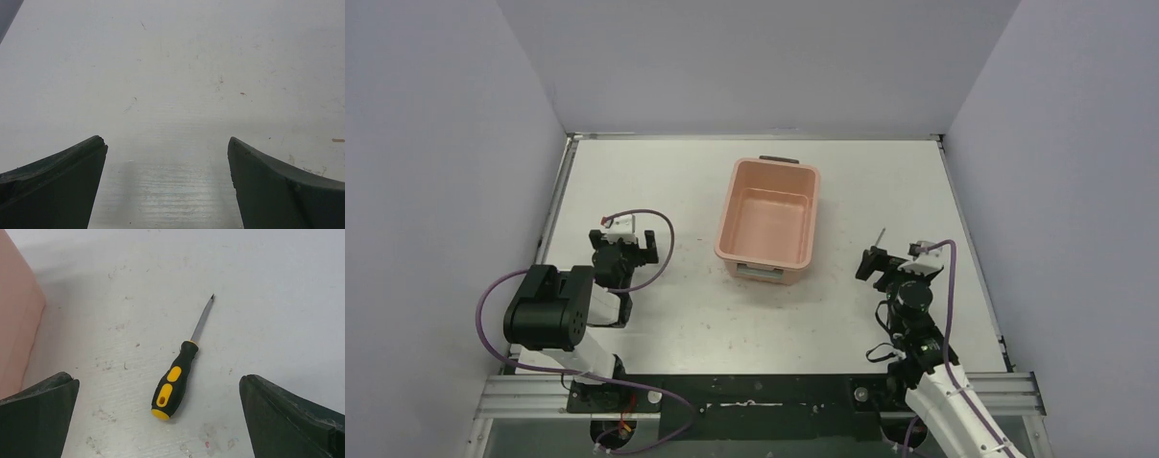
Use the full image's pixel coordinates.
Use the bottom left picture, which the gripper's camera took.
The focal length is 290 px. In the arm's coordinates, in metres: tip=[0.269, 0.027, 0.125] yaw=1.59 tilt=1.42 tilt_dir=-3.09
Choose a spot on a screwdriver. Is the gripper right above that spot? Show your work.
Screwdriver: at (172, 383)
Spot straight below the gripper: (187, 437)
Error right in the picture ≈ -0.009 m
Error up in the picture ≈ 0.043 m
Picture right, in the arm's axes = (cos(yaw), sin(yaw)) = (cos(1.59), sin(1.59)) = (-0.019, 1.000)
Picture up, in the arm's axes = (-sin(yaw), cos(yaw)) = (-1.000, -0.019)
Move = error right * picture right + error up * picture up = -0.009 * (-0.019, 1.000) + 0.043 * (-1.000, -0.019) = (-0.043, -0.010) m
Goal = tip + move = (0.269, 0.027) + (-0.043, -0.010) = (0.226, 0.017) m
Length of the move = sqrt((-0.043)^2 + (-0.010)^2) = 0.044 m
Lined up (within 0.02 m)? 0.044 >= 0.02, so no
